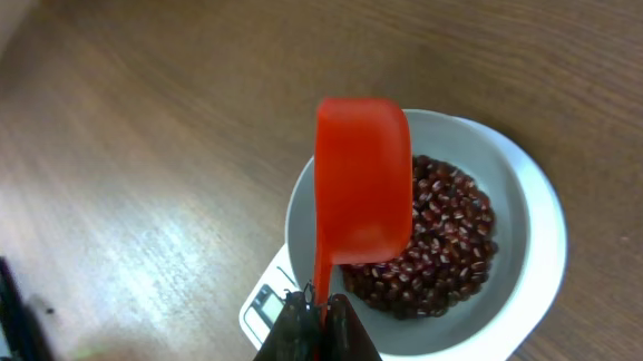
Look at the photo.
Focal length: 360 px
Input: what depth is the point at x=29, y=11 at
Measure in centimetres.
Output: Its depth is about 66.7 centimetres.
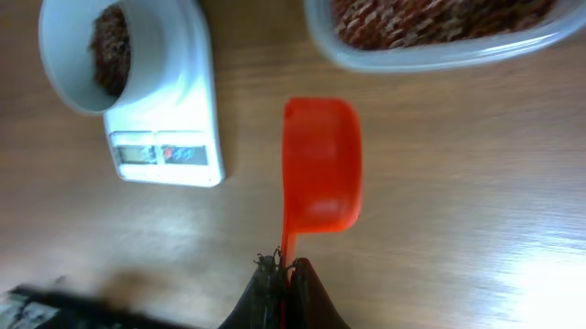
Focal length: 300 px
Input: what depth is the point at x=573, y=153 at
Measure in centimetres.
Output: Its depth is about 21.5 centimetres.
